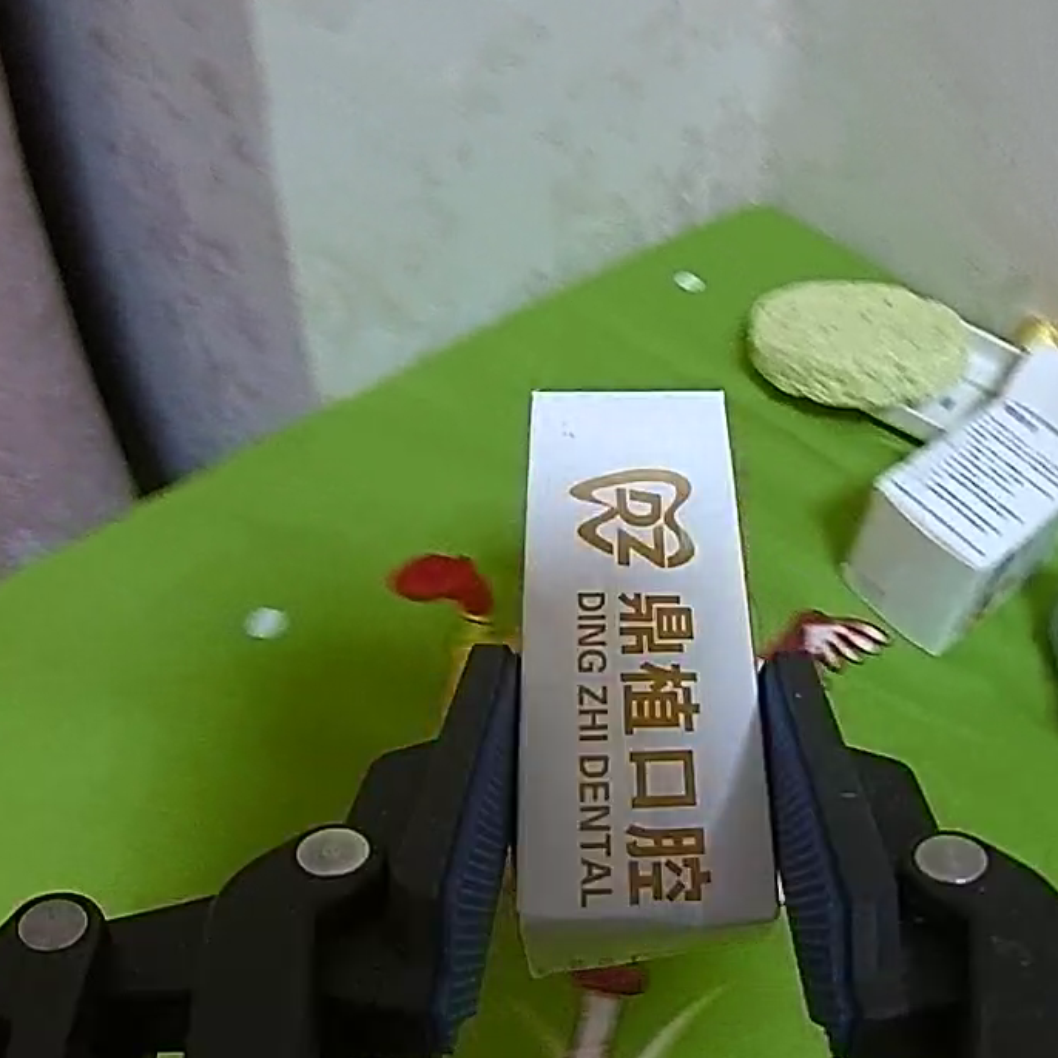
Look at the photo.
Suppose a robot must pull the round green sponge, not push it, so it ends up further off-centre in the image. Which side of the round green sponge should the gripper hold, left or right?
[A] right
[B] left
A

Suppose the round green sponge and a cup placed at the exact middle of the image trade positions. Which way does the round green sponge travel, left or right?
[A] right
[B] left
B

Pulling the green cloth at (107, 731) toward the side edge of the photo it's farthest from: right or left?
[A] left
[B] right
B

